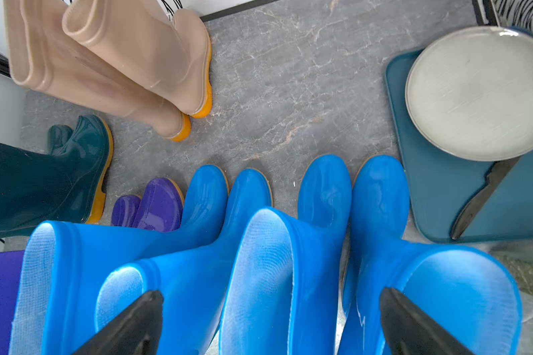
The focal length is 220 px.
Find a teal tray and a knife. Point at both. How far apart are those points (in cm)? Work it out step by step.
Teal tray: at (515, 212), depth ≈ 32.8 cm
Knife: at (502, 166), depth ≈ 34.0 cm
Offset in the image plane ≈ 6.3 cm
Depth offset = 34.0 - 32.8 = 1.2 cm
Straight-line distance = sqrt(offset in the image plane^2 + depth offset^2) = sqrt(6.3^2 + 1.2^2) = 6.4 cm
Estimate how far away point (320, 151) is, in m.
0.417
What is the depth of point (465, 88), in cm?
36.2
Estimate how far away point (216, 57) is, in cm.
50.9
